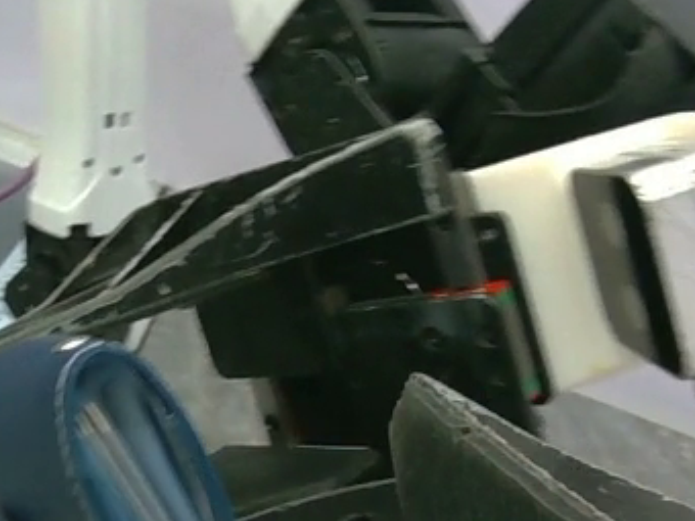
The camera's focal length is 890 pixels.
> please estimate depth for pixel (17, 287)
50.7 centimeters.
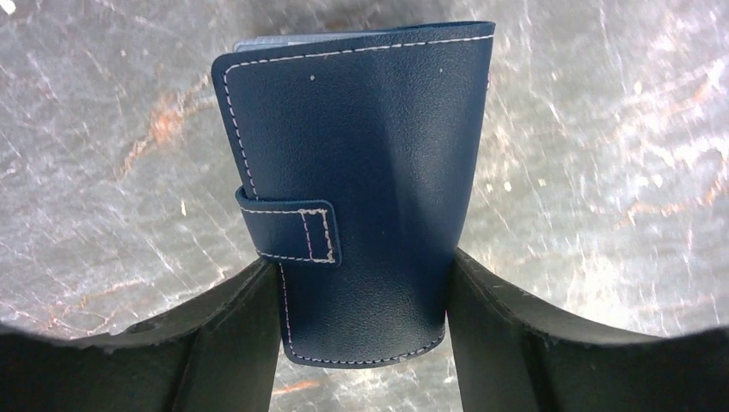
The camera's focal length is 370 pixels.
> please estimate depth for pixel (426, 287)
12.3 centimeters.
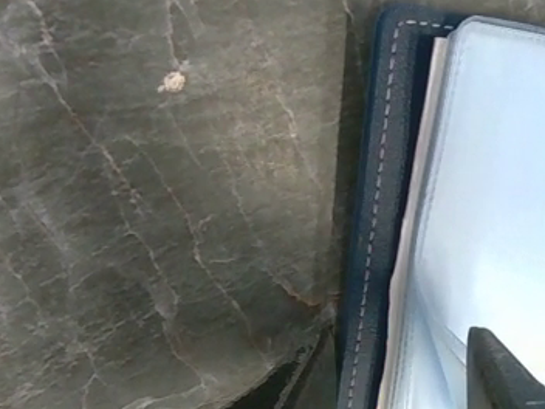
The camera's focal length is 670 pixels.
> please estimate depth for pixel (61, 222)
12.8 centimeters.
